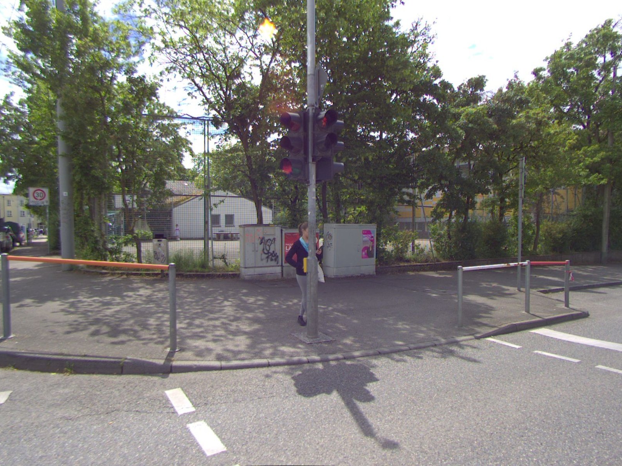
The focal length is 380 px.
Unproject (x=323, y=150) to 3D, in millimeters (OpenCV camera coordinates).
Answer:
(155, -1063, 5116)

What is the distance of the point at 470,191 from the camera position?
1498 cm

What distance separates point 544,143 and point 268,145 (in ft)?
41.8

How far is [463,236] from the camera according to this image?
16.1 meters

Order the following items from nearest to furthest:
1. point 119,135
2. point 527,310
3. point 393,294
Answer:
1. point 527,310
2. point 393,294
3. point 119,135

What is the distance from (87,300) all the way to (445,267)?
1175 centimetres

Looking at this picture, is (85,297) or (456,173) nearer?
(85,297)

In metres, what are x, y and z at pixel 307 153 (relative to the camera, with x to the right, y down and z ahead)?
(-0.06, -1.03, 5.18)

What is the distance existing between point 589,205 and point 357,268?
1792cm

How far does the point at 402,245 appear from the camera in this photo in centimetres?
1465

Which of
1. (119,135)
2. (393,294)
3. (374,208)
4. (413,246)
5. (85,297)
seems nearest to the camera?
(85,297)

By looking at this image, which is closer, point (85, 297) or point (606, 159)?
point (85, 297)

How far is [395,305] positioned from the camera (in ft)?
23.9

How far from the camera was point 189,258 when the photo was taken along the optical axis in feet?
34.7

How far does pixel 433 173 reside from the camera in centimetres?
1332

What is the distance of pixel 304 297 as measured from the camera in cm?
523

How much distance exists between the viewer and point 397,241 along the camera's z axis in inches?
571

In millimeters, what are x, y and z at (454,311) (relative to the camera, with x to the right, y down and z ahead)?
(2309, 1212, 6294)

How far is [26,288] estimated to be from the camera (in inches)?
281

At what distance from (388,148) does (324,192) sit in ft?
10.4

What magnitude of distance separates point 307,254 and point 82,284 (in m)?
5.22

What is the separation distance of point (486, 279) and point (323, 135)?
857 centimetres

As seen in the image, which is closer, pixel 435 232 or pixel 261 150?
pixel 261 150
